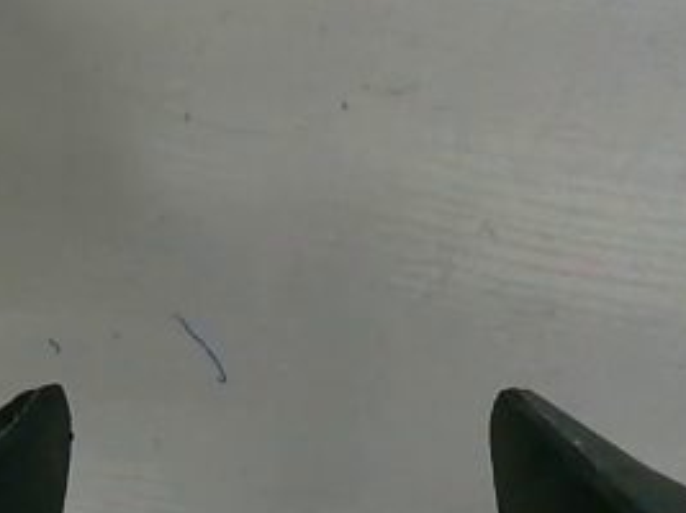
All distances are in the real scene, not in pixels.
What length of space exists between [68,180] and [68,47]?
4.1 centimetres

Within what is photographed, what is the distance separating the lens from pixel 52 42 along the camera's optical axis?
0.301m

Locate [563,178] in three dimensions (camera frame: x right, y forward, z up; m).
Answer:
(0.058, 0.272, 0.021)

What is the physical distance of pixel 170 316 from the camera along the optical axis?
284 millimetres

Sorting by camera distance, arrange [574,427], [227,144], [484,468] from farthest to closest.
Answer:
[227,144] → [484,468] → [574,427]

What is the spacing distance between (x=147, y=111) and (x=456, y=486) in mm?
137

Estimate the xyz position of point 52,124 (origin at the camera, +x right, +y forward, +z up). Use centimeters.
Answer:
(-8.6, 29.8, 3.9)

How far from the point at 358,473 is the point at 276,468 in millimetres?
23

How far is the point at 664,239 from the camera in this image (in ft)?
0.873

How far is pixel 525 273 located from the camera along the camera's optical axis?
0.270 m

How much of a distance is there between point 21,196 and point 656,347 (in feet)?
0.602

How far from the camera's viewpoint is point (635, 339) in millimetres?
264

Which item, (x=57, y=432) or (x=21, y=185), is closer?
(x=57, y=432)

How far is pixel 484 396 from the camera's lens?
26.8cm

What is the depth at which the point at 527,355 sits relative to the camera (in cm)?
26.7

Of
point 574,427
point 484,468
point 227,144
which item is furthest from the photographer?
point 227,144

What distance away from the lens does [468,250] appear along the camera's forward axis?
0.898 ft

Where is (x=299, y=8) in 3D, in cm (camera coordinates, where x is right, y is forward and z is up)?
(-1.3, 29.1, 7.0)

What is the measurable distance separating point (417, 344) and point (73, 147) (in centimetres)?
11.6

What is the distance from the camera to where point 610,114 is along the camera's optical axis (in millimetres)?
273

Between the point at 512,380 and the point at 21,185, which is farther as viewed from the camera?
the point at 21,185

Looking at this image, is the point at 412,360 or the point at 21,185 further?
the point at 21,185
